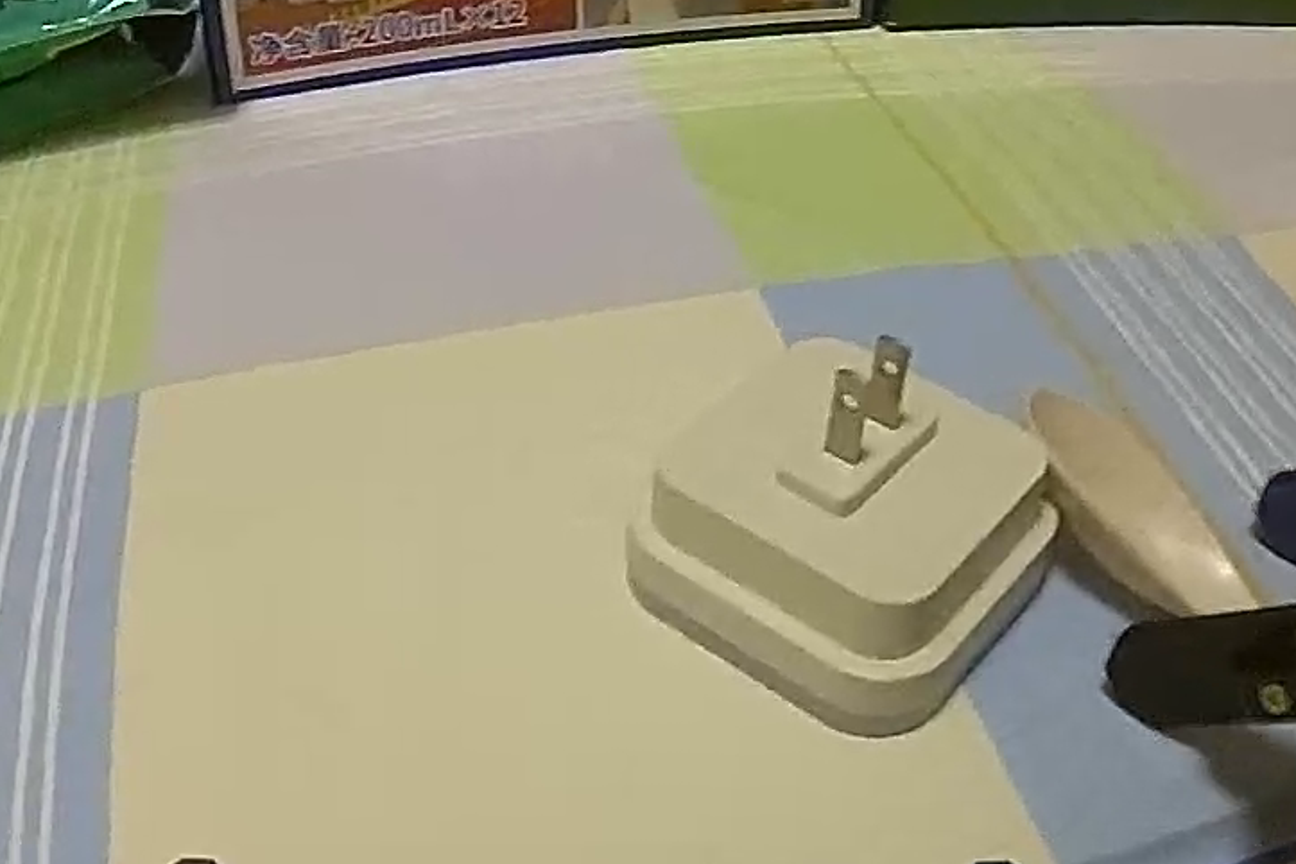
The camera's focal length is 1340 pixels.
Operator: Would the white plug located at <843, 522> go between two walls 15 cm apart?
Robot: yes
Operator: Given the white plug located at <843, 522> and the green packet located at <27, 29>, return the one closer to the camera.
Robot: white plug
